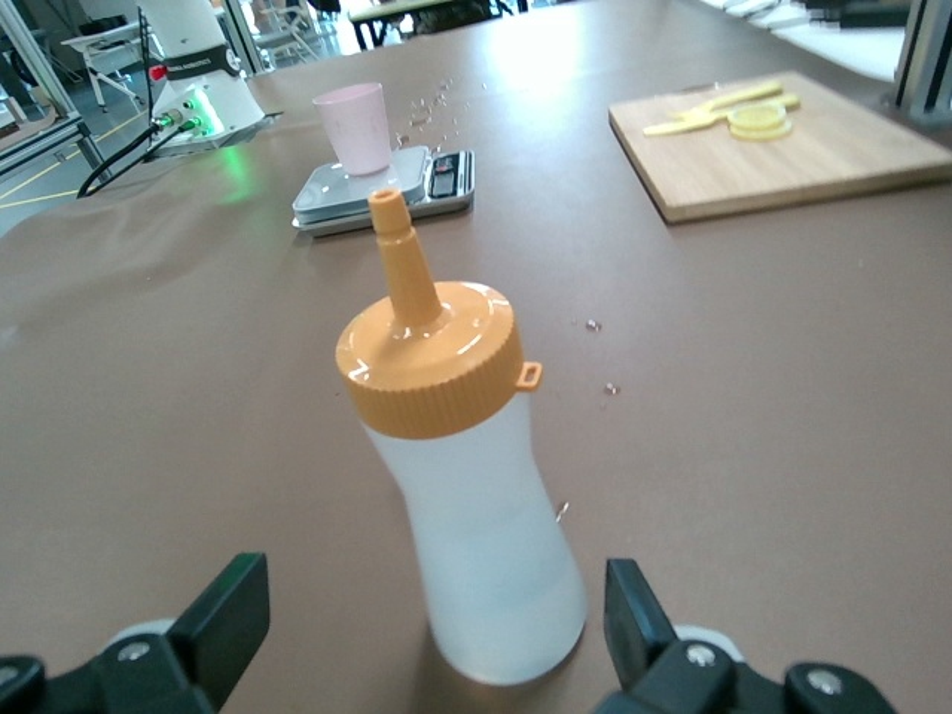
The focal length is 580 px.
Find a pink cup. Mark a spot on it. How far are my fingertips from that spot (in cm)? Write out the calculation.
Where the fingertips would meet: at (441, 568), depth ≈ 16.4 cm
Pink cup: at (351, 110), depth ≈ 60.1 cm
Forward = object depth − fingertip depth = 60.1 − 16.4 = 43.7 cm
Right of the fingertips ≈ -12.3 cm
Down from the fingertips ≈ -32.1 cm
Straight-line distance = √(forward² + right² + down²) = √(43.7² + (-12.3)² + (-32.1)²) = 55.6 cm
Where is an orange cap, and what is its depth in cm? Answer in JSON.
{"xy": [432, 363], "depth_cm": 14.9}
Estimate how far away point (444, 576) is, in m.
0.201
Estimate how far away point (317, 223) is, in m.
0.618
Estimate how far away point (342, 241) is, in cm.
61.6
